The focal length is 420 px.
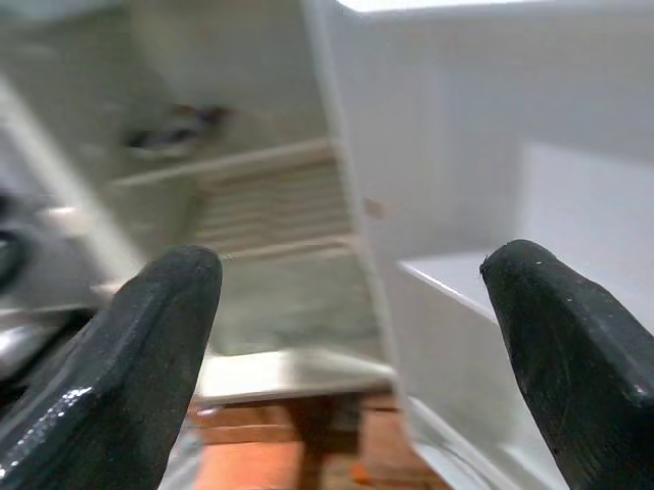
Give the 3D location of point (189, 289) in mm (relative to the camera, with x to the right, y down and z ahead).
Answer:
(-26, 10, 79)

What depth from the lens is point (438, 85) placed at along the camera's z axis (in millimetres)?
282

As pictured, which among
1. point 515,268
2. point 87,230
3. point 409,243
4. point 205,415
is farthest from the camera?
point 205,415

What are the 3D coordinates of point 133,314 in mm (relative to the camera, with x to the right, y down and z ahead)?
(-31, 12, 66)

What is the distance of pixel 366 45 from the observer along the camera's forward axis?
261mm

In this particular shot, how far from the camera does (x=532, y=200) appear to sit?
0.290 m

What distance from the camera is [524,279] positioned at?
8.3cm

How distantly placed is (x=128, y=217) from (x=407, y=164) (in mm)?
466

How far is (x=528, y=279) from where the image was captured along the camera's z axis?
8.1 cm

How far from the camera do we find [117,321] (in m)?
0.065

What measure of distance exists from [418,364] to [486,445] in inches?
4.39

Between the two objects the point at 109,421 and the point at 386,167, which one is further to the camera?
the point at 386,167

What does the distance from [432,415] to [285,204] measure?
431mm

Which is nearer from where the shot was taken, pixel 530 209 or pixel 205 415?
pixel 530 209

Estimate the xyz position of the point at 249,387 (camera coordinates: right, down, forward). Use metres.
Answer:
(-0.140, 0.274, 0.752)

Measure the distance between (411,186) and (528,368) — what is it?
26.6 centimetres

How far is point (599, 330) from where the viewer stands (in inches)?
2.50

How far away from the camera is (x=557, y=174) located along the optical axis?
0.869ft

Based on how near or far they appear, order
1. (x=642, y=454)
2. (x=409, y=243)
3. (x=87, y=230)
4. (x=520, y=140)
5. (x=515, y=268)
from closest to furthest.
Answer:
(x=642, y=454), (x=515, y=268), (x=520, y=140), (x=409, y=243), (x=87, y=230)

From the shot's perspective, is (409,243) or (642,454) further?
(409,243)

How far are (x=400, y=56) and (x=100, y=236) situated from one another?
1.564 feet

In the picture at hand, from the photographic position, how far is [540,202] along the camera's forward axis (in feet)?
0.935
